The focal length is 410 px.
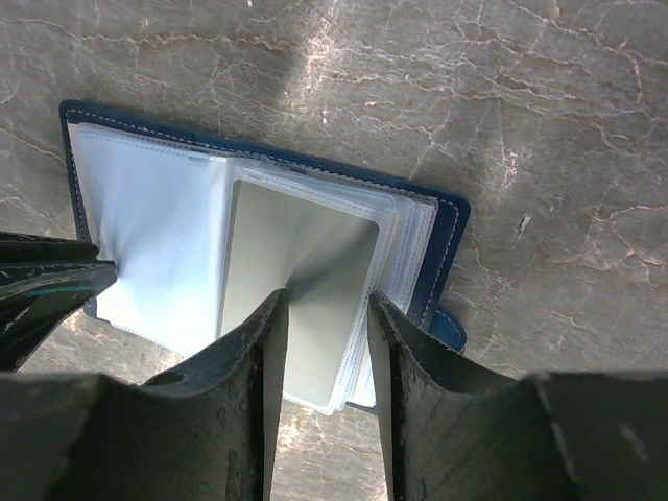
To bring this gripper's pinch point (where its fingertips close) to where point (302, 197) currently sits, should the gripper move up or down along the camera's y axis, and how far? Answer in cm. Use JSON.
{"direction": "up", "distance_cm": 3.7}

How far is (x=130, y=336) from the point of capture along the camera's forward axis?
0.206 metres

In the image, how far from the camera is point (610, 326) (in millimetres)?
146

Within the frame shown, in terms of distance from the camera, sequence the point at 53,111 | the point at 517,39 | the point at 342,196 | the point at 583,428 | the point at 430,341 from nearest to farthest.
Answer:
the point at 583,428, the point at 430,341, the point at 517,39, the point at 342,196, the point at 53,111

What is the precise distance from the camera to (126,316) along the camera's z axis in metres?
0.194

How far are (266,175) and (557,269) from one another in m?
0.108

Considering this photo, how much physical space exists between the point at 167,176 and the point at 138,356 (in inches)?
4.12

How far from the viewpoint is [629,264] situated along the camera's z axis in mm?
136

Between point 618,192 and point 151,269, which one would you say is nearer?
point 618,192

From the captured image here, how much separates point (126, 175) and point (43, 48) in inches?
2.18

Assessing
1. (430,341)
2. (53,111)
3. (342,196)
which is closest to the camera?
(430,341)

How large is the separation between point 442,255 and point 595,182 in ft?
0.175

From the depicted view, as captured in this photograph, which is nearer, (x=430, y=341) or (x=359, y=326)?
(x=430, y=341)

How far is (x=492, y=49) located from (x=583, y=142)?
40mm

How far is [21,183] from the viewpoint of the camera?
183 mm

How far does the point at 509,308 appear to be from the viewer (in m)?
0.152

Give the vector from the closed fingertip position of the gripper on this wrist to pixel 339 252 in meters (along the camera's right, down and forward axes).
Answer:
(0.005, -0.018, 0.000)

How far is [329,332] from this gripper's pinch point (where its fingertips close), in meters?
0.021

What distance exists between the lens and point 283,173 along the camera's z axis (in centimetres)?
14.8

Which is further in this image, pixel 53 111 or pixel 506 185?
pixel 53 111

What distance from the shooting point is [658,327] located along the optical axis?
142mm

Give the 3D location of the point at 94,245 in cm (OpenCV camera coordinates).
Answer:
(-10.4, -0.3, 17.8)

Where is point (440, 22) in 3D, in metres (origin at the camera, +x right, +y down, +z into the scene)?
(0.032, -0.068, 0.121)

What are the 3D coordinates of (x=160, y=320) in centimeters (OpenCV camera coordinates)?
(-8.0, 3.2, 18.8)

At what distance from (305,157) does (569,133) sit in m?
0.086

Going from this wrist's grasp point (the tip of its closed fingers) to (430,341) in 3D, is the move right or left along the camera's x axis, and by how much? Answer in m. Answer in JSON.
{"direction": "right", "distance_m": 0.025}

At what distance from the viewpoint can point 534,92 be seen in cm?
12.2
